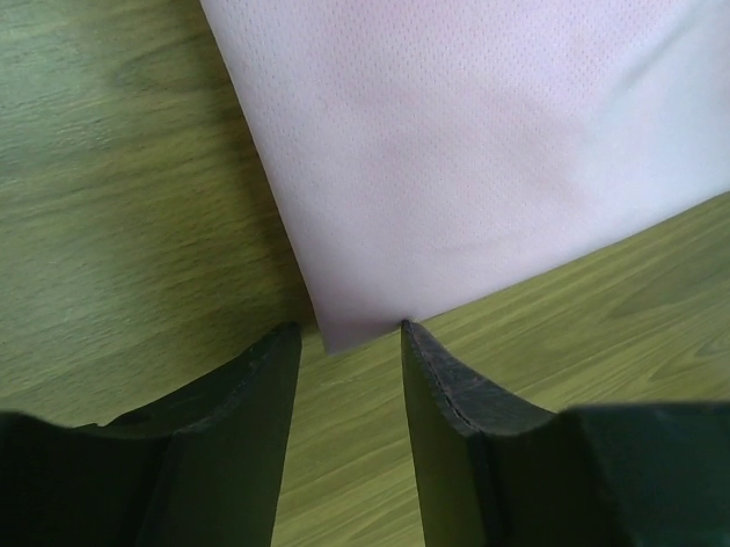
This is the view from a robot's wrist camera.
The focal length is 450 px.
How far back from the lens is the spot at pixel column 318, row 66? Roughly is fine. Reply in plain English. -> It's 5 inches away.
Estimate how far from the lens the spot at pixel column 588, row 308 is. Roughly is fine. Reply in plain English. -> Looks like 8 inches.
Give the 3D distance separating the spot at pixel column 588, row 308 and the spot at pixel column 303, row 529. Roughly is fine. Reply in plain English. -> Best guess: 6 inches.
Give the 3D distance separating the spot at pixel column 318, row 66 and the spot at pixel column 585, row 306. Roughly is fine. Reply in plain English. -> 6 inches
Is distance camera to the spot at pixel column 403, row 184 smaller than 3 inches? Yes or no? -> No.
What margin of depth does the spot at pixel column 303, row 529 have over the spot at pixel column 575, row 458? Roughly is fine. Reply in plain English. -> 7 inches farther.
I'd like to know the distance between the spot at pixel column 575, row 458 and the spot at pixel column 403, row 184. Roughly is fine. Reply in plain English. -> About 5 inches apart.
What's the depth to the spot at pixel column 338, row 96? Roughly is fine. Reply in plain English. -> Roughly 5 inches from the viewpoint.
